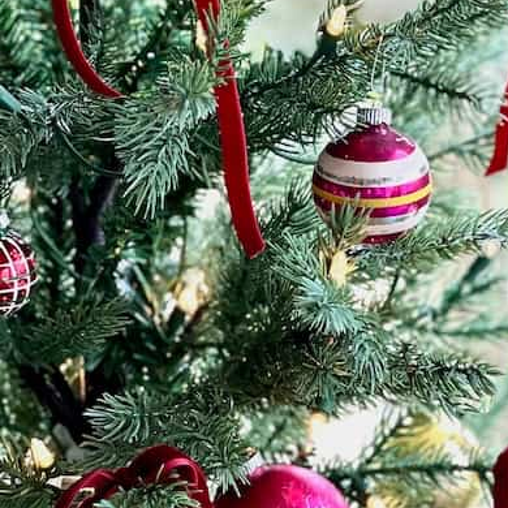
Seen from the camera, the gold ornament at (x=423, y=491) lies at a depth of 47 in.
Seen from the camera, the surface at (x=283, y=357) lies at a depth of 41 in.
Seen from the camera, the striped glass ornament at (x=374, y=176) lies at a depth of 39 in.
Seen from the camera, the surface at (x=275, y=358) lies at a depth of 41 in.
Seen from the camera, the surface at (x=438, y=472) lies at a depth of 46 in.
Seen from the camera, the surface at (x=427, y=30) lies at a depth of 39 in.
